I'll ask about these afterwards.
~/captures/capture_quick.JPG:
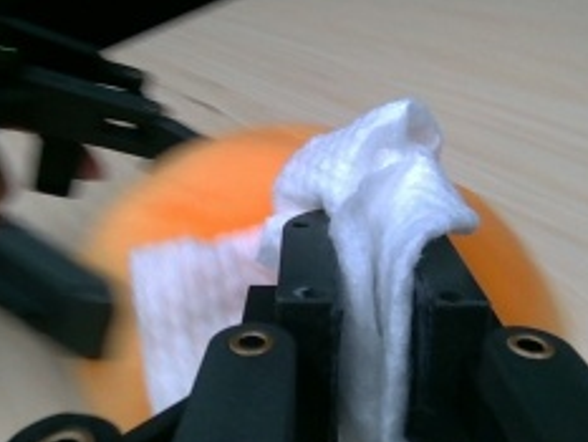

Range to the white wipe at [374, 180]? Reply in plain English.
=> I'd say 9.3cm.
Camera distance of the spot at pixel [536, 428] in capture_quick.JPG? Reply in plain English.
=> Roughly 5.3cm.
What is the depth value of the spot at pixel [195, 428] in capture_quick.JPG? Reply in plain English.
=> Close to 5.5cm.
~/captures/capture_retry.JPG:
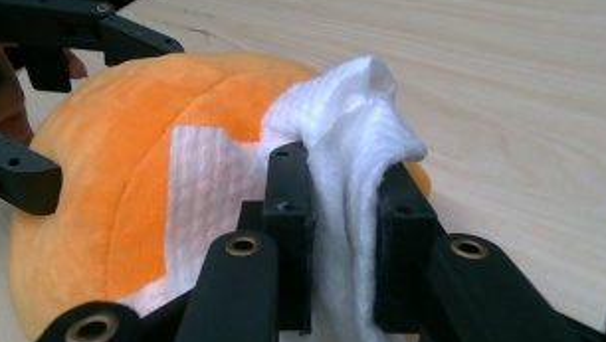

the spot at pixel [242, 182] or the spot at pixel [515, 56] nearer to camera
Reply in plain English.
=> The spot at pixel [242, 182] is in front.
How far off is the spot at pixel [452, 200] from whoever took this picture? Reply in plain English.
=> Estimated at 18.5cm.
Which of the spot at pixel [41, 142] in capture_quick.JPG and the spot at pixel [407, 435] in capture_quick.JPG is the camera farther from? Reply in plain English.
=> Looks like the spot at pixel [41, 142] in capture_quick.JPG.
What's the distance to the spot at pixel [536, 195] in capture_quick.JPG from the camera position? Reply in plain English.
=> It's roughly 27.1cm from the lens.
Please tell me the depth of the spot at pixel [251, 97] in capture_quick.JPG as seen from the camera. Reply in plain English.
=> Around 40.4cm.
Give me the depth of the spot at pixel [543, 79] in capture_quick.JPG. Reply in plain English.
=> Roughly 35.7cm.
